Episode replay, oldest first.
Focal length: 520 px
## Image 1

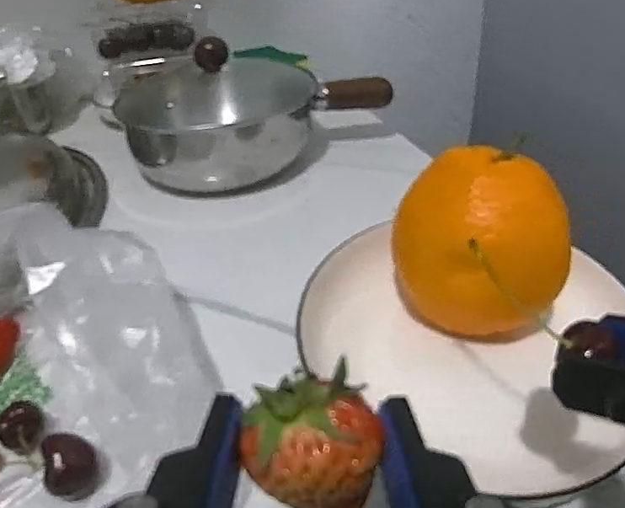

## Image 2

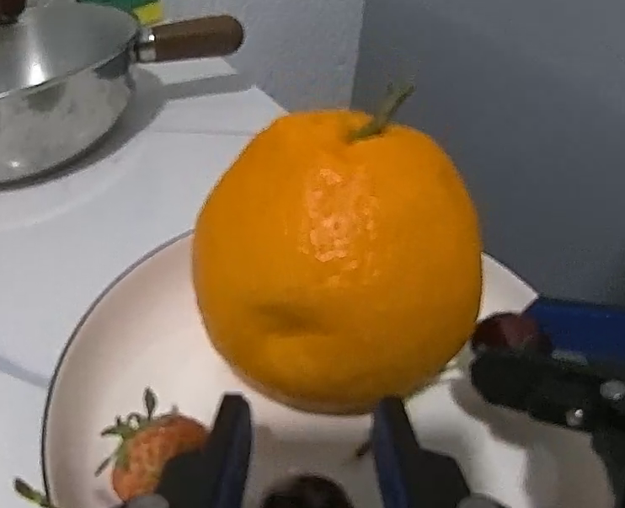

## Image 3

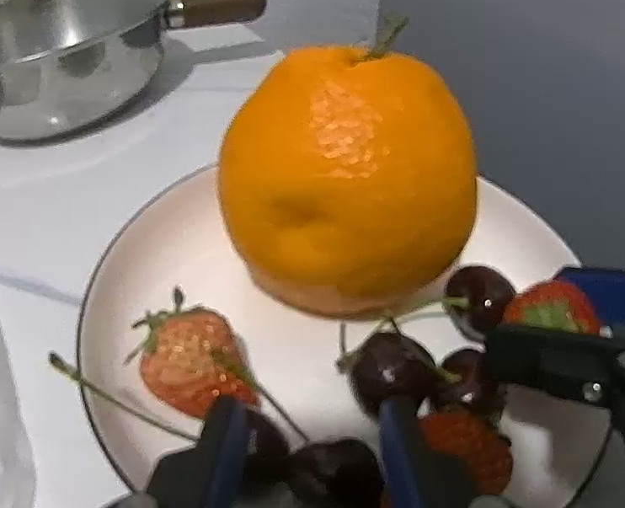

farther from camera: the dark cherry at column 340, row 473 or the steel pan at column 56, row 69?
The steel pan.

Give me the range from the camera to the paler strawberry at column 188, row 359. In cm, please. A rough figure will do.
15 centimetres.

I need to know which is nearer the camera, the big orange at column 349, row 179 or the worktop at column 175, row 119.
The big orange.

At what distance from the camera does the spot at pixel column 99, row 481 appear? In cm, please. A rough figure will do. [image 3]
15 centimetres.

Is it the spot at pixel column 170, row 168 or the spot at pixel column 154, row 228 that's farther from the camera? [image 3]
The spot at pixel column 170, row 168.

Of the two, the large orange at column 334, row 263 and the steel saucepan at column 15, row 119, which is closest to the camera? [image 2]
The large orange.

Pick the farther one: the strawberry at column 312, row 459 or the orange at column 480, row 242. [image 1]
The orange.

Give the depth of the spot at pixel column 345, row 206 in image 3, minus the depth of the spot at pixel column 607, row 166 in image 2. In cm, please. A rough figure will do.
-17 centimetres.

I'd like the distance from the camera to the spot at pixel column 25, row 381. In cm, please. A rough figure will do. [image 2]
18 centimetres.

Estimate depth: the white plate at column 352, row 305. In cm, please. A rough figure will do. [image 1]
27 centimetres.

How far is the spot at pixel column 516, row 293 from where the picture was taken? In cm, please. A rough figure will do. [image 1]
22 centimetres.

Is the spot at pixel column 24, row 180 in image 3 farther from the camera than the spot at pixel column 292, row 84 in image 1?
No.

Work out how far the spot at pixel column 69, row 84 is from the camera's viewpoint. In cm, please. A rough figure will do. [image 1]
55 centimetres.

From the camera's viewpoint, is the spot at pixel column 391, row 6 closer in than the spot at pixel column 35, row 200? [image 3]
No.

